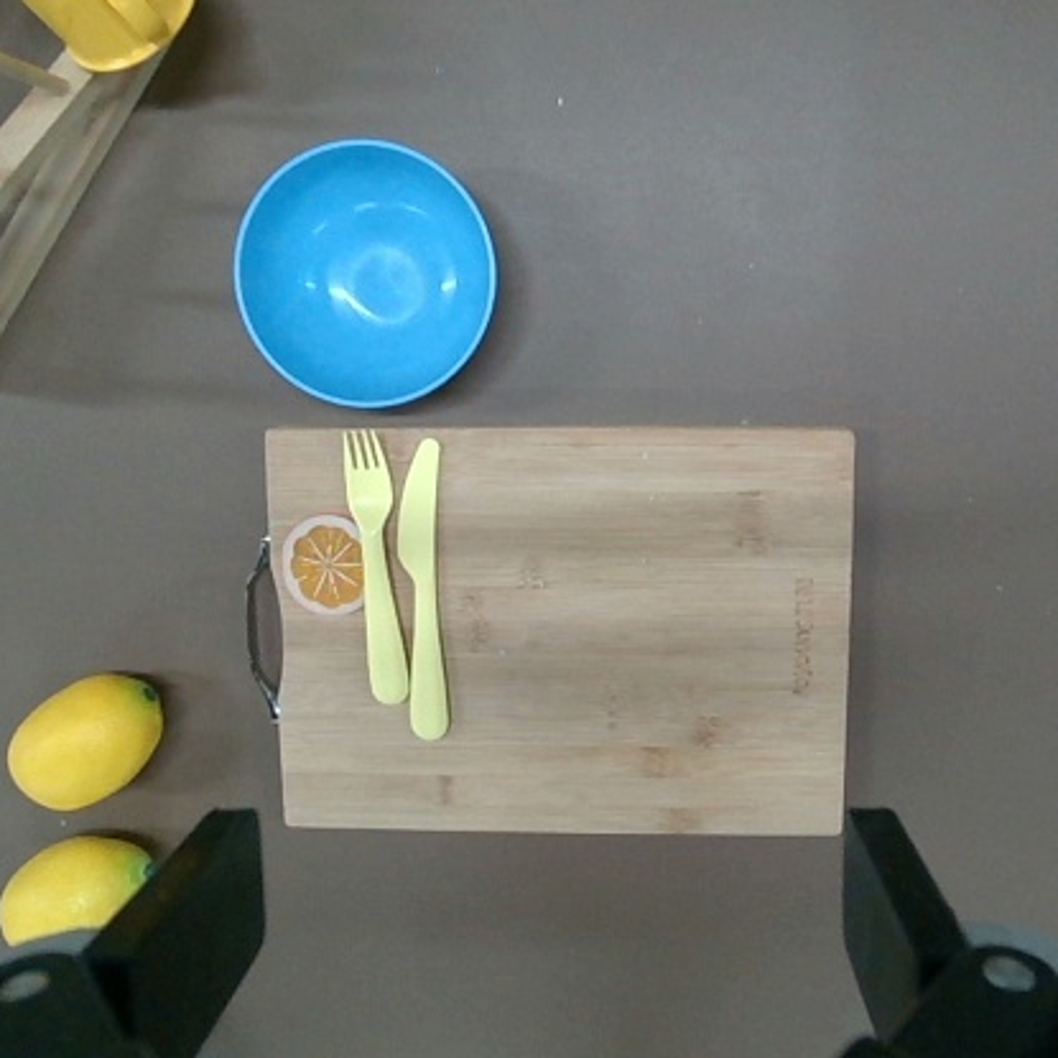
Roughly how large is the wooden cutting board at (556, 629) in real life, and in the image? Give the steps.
Actual size: about 34.4 cm
Endpoints: (248, 626), (847, 633)
Size in the image = sqrt((847 - 248)^2 + (633 - 626)^2) = 599 px
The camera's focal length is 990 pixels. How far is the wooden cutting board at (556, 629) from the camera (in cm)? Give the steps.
Distance = focal length * actual size / size in the image = 990 * 34.4 / 599 = 56.9 cm
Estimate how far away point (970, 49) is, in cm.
52.4
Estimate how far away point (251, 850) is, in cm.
14.6
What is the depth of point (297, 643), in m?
0.564
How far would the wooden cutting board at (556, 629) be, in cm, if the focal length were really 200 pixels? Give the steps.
Distance = focal length * actual size / size in the image = 200 * 34.4 / 599 = 11.5 cm
